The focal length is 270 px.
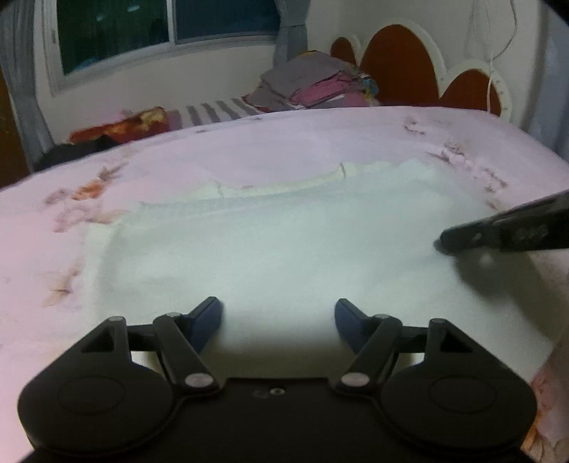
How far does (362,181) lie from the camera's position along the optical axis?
11.19 inches

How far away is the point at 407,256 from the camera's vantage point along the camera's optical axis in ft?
0.657

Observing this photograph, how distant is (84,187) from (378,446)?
0.387 m

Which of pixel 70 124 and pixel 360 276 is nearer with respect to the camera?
pixel 360 276

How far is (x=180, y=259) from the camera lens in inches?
7.79

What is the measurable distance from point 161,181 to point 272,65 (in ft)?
5.908

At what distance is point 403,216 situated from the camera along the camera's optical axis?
23.7 cm

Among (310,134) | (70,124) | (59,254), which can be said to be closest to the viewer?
(59,254)

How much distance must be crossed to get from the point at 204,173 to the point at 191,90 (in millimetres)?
1645

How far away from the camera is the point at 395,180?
0.286 metres

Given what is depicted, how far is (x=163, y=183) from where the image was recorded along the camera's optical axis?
0.279m

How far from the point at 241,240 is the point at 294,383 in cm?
16.2

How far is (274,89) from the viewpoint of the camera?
1378mm

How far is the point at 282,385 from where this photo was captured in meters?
0.060

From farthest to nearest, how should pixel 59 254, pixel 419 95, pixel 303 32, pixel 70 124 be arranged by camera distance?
pixel 303 32 > pixel 70 124 > pixel 419 95 > pixel 59 254

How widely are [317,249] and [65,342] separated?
211mm

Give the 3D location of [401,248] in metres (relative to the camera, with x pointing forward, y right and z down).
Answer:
(0.207, 0.103, 0.005)

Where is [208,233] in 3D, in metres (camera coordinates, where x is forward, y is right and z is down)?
(0.220, -0.060, -0.008)

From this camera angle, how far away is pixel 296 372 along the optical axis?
5.21 inches

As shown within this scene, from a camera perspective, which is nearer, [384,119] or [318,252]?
[318,252]

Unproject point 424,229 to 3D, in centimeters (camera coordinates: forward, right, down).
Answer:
(22.4, 13.8, -1.2)

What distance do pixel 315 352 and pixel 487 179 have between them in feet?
1.330

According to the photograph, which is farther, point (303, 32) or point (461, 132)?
point (303, 32)
